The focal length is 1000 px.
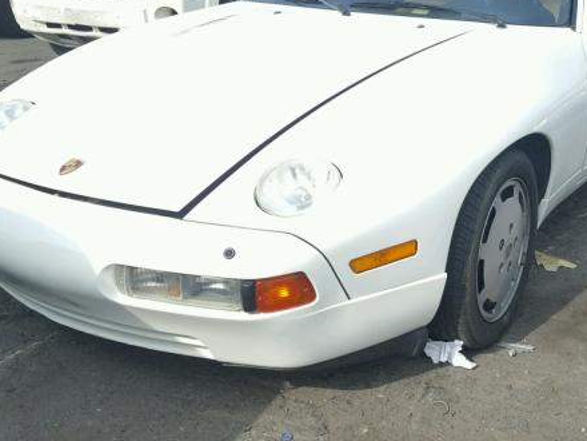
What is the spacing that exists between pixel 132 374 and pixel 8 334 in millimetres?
564

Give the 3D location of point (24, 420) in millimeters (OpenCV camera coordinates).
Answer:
(-822, 610, 3128)

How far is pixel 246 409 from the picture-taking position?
3.18 meters

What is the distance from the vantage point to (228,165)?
10.0ft

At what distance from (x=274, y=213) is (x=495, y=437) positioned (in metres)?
0.95

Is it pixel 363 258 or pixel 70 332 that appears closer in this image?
pixel 363 258

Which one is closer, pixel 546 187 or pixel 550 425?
pixel 550 425

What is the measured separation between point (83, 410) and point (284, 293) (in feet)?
2.70

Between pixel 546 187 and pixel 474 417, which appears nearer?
pixel 474 417

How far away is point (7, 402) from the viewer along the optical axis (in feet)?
10.6

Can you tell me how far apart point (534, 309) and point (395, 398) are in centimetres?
91

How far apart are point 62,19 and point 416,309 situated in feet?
17.0

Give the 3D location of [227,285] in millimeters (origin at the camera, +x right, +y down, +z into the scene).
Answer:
(-184, 181, 2820)

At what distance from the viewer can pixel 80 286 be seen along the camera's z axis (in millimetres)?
3003

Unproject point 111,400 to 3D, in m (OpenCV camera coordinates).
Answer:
(-0.58, 0.57, 3.23)

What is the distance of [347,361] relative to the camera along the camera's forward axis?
3085 mm

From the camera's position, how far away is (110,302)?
2985 millimetres

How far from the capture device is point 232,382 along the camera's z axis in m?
3.32

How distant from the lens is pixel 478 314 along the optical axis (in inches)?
133

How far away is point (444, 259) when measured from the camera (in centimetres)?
313

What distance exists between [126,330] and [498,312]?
1.32 metres
